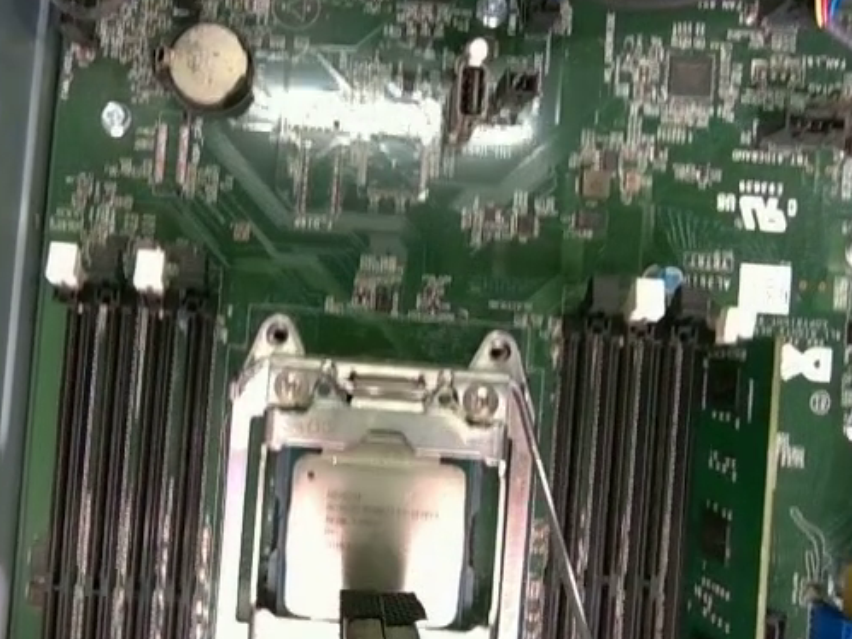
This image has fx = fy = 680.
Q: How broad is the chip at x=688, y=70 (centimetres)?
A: 1.1 cm
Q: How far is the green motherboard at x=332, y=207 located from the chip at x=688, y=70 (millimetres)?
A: 98 mm
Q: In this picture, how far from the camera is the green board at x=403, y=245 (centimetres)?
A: 17.2 cm
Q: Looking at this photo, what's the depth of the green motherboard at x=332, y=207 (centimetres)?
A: 17.2 cm
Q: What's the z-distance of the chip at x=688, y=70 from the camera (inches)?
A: 6.7 in
